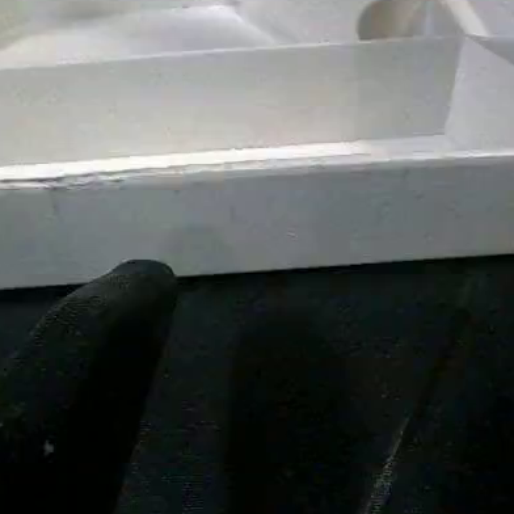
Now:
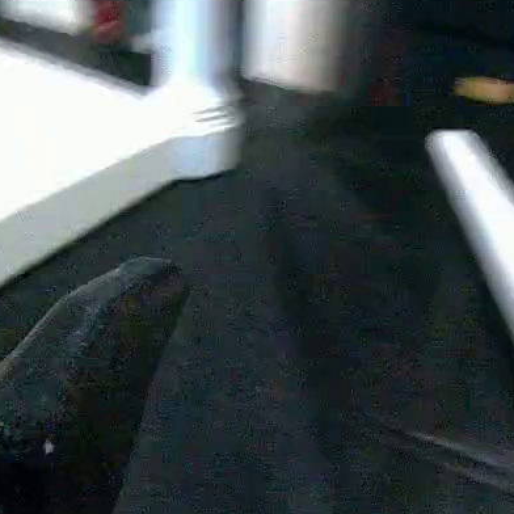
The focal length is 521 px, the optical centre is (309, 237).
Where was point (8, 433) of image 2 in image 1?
on the gripper
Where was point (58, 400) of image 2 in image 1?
on the gripper
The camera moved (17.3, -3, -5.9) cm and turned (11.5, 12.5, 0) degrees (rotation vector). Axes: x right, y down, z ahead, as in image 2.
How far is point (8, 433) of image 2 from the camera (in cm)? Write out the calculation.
In image 1: it moves with the camera, so can't triangulate
Depth by eye ≈ 5.8 cm
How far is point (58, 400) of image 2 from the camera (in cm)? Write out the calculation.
In image 1: it moves with the camera, so can't triangulate
Depth by eye ≈ 6.3 cm
